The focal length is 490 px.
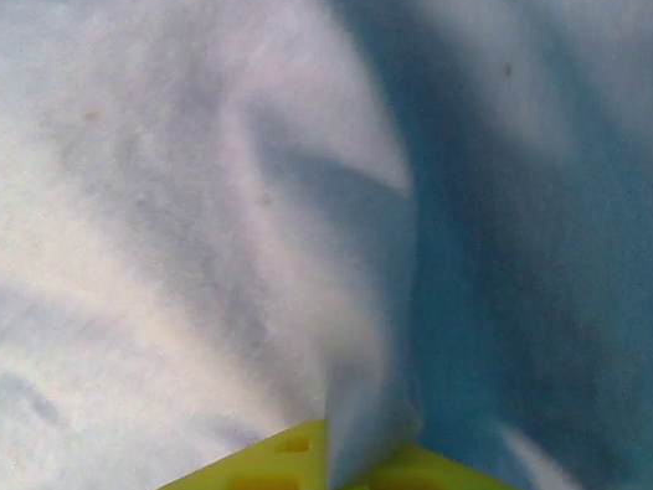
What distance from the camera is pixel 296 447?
0.260ft

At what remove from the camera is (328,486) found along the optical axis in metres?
0.07

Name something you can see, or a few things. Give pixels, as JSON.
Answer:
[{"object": "inside-out t-shirt", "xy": [175, 211]}]

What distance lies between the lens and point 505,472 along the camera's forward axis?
103 millimetres

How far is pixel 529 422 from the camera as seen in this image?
103mm
